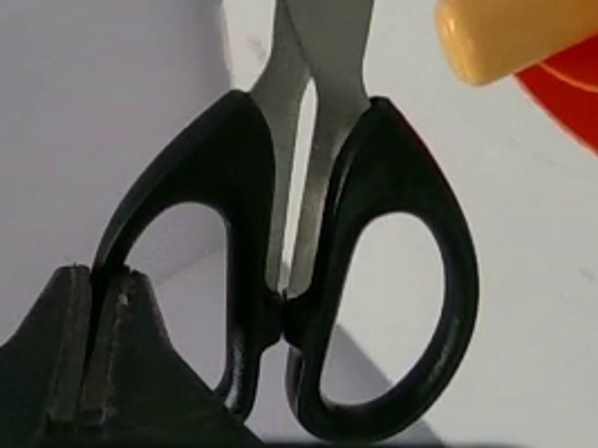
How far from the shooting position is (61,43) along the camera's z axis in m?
0.647

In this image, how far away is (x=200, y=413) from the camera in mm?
85

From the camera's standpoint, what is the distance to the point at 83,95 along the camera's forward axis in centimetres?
69.2

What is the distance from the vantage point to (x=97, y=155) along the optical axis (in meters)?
0.743

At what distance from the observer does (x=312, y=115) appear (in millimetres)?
138

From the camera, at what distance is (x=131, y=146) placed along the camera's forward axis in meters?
0.760

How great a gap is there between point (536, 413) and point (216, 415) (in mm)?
539

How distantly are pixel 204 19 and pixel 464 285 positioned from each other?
604 millimetres

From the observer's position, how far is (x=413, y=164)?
0.467 feet

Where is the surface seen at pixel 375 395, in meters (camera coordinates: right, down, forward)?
(0.064, 0.150, 0.805)

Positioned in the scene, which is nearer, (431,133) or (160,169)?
(160,169)

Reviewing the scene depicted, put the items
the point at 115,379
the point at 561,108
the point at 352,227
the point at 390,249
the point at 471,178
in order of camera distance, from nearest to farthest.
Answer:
the point at 115,379 → the point at 352,227 → the point at 561,108 → the point at 471,178 → the point at 390,249

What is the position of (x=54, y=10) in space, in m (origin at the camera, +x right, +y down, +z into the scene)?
(-0.179, -0.158, 0.625)

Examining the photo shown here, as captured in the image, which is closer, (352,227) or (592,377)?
(352,227)

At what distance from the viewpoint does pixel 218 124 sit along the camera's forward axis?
0.136 m

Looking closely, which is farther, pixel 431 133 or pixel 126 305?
pixel 431 133

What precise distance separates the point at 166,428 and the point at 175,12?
25.55 inches

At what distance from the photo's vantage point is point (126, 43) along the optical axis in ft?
2.244

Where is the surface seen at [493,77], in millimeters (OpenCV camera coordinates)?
(43, -33, 207)

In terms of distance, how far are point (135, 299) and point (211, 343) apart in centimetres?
74.9

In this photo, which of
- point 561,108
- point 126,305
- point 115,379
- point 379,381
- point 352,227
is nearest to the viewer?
point 115,379

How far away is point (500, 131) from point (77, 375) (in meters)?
0.394
